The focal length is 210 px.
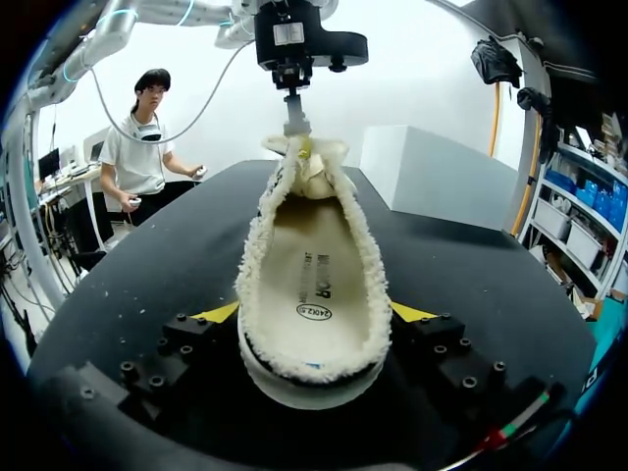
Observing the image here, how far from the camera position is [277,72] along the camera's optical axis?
0.158 m

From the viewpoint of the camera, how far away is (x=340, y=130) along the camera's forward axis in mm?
1289

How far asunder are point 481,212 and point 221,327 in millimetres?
438

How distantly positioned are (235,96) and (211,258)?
146.4 centimetres

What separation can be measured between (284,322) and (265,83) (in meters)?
1.515

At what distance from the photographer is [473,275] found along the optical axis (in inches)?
6.95

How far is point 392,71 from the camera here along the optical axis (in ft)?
3.403

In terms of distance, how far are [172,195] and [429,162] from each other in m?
1.272

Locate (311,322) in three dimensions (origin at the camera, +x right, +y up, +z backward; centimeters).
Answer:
(-0.2, -4.2, -9.1)

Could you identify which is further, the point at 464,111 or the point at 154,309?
the point at 464,111

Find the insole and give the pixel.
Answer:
(312, 280)

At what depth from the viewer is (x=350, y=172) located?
568 mm

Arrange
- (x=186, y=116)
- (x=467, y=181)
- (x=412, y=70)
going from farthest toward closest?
(x=186, y=116) > (x=412, y=70) > (x=467, y=181)

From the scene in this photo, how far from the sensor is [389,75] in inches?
41.56

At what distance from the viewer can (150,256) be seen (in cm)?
15.5

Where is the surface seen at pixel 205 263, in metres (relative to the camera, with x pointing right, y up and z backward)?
(-0.096, -0.026, -0.161)

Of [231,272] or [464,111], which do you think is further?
[464,111]

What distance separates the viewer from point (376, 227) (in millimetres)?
257
